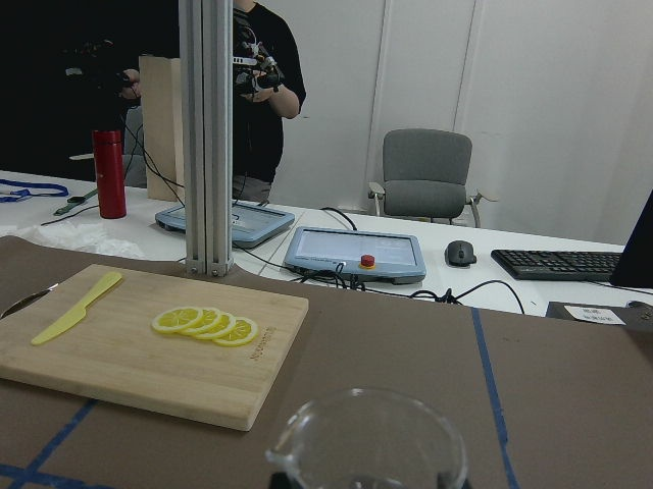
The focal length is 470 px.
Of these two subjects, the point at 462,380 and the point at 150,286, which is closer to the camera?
the point at 462,380

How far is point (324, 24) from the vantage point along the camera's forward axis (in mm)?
2352

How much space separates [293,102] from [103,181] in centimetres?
75.8

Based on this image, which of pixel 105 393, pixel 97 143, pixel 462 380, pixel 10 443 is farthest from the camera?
pixel 97 143

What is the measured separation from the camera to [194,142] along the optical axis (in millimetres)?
640

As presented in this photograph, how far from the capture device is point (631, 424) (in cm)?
48.6

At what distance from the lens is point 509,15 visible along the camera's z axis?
2222 mm

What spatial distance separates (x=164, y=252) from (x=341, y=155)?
167.1 cm

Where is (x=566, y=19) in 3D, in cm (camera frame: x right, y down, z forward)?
(111.8, -104.6, 219.9)

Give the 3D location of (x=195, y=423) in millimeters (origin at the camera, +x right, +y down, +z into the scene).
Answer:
(-124, 170, 443)

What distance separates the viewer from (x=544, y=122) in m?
2.376

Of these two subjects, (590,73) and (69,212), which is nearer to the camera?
(69,212)

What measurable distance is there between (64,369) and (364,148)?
221.6cm

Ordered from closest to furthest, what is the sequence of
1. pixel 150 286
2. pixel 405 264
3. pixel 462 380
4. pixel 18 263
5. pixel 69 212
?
1. pixel 462 380
2. pixel 150 286
3. pixel 18 263
4. pixel 405 264
5. pixel 69 212

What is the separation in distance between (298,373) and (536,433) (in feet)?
0.816

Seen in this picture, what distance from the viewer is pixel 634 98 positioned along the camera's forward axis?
2.277m

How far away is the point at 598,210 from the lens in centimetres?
249.2

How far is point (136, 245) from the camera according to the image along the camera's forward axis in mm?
1049

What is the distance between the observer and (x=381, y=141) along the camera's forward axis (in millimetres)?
2515

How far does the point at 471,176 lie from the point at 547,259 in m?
1.474

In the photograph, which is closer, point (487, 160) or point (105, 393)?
point (105, 393)

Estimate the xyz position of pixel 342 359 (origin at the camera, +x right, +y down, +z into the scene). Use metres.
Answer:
(0.017, 0.137, 0.553)

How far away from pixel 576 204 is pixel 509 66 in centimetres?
81.0
